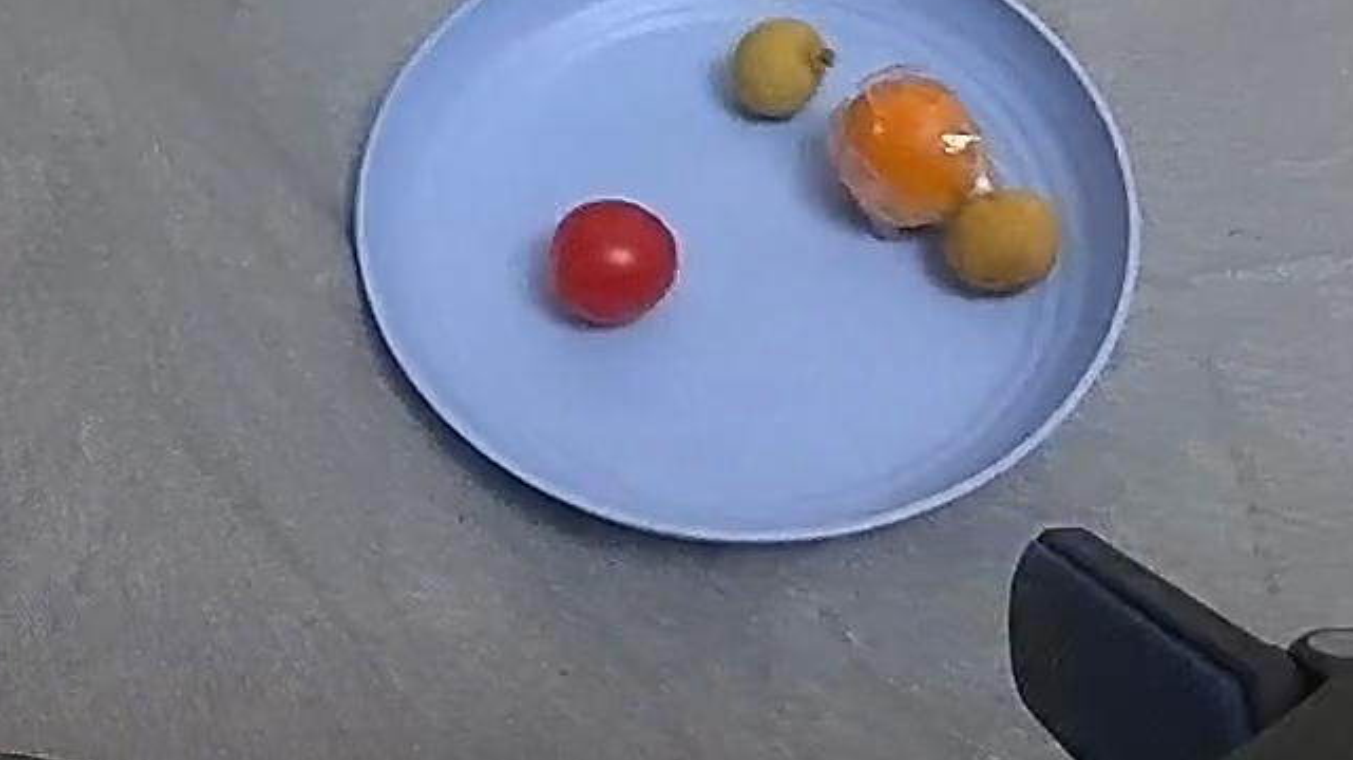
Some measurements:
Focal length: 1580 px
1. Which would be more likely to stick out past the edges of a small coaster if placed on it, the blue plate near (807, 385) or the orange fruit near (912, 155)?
the blue plate
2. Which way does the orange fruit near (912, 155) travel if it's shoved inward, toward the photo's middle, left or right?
left
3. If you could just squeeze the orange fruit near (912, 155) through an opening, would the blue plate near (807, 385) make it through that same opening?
no
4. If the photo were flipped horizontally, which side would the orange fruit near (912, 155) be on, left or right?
left
